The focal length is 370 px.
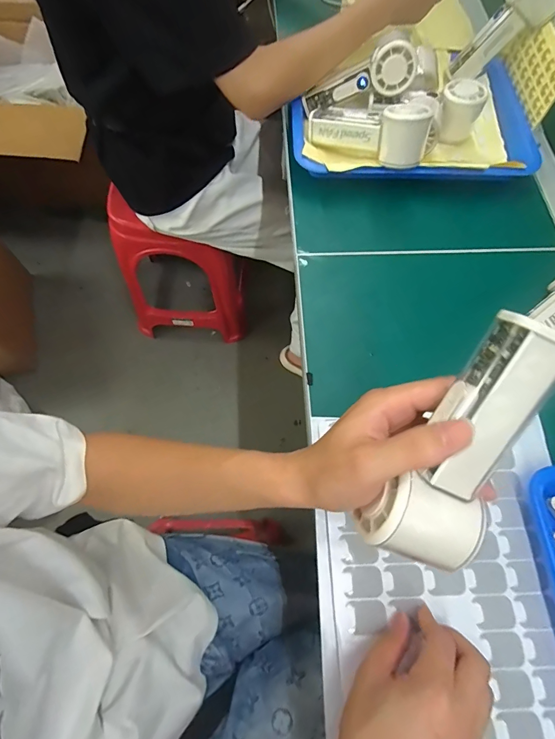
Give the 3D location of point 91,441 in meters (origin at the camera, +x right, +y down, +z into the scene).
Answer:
(-0.156, 0.061, 0.313)

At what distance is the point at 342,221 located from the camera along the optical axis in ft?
1.732

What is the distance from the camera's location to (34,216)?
4.228 ft

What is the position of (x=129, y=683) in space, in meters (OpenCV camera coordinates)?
(-0.144, 0.306, 0.363)

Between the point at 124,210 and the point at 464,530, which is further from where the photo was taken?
the point at 124,210

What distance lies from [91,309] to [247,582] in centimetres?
114.7

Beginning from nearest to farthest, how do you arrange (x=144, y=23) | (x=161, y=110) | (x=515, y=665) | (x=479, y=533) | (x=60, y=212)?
(x=479, y=533), (x=515, y=665), (x=144, y=23), (x=161, y=110), (x=60, y=212)

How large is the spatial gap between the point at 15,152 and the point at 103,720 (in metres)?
1.245

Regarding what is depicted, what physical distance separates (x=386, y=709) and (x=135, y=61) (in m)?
0.777

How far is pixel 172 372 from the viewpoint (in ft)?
3.911

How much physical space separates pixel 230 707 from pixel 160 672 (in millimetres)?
82

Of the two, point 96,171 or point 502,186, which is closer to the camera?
point 502,186

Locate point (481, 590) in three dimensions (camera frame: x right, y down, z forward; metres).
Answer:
(0.178, 0.194, 0.326)

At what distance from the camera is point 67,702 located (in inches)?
12.75

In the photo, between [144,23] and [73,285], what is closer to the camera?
[144,23]

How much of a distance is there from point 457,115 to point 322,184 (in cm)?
21.7

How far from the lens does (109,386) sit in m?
1.183

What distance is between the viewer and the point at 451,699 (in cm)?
24.1

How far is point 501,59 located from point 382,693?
2.640 feet

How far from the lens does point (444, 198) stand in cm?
51.2

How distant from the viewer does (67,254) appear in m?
1.367

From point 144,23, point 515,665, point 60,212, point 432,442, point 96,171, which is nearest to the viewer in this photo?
point 432,442

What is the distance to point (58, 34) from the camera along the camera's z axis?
1.612 ft
